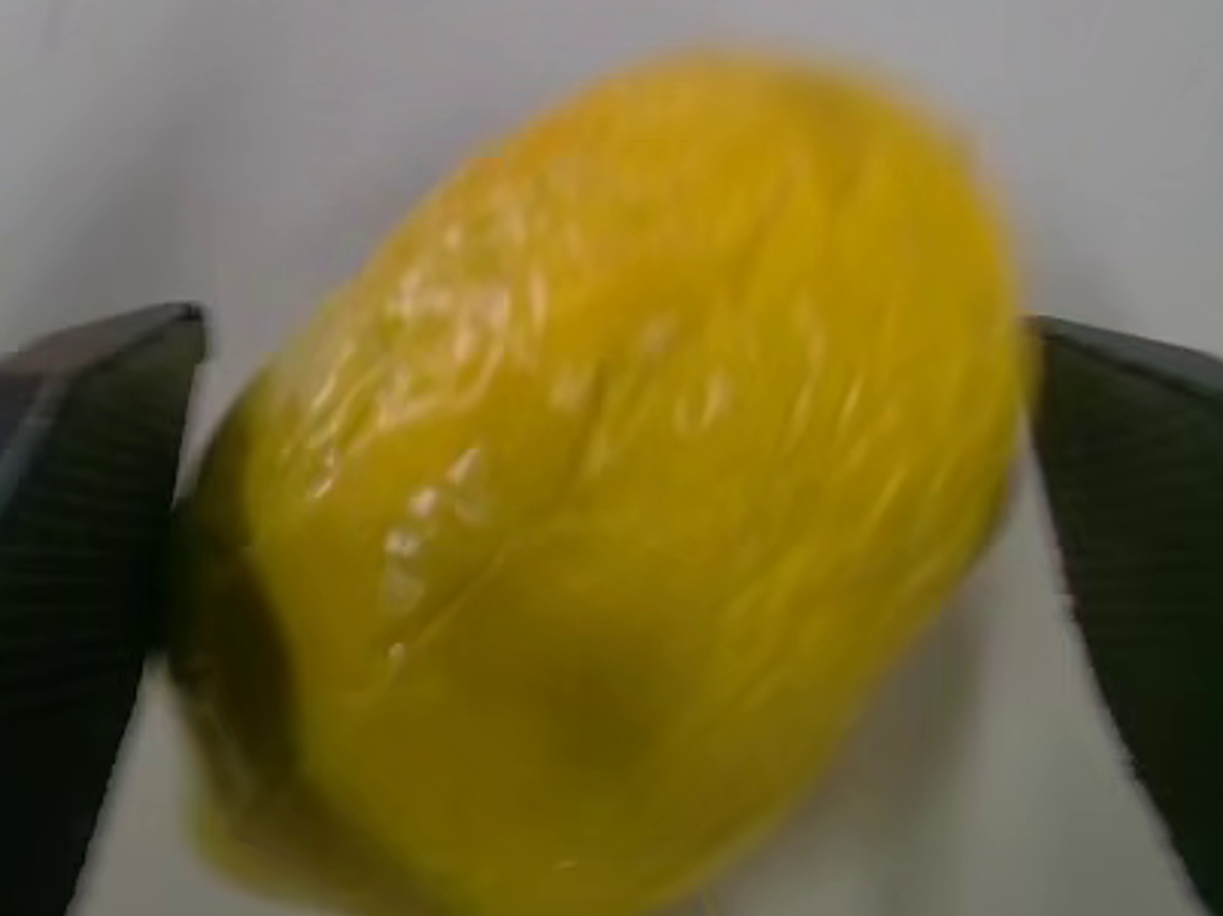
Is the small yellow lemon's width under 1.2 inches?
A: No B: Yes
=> A
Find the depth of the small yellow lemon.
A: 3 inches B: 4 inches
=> A
